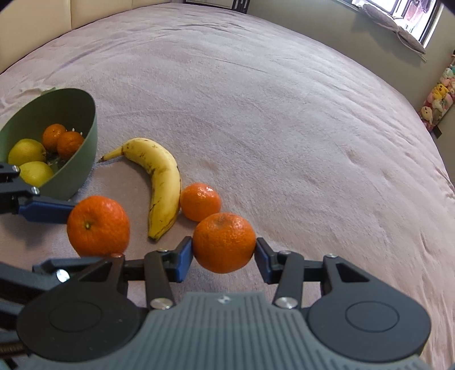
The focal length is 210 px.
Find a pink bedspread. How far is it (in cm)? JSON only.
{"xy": [256, 99], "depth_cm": 42.1}
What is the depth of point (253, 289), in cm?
21.5
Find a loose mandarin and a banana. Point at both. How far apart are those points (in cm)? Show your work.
Loose mandarin: at (200, 202), depth: about 23.3 cm
Banana: at (159, 182), depth: about 24.3 cm
Difference in the image plane: about 5.5 cm
Depth difference = 24.3 - 23.3 = 1.0 cm
Distance = sqrt(difference in the image plane^2 + depth difference^2) = sqrt(5.5^2 + 1.0^2) = 5.6 cm
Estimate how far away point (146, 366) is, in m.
0.032
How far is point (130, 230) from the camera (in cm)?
23.0
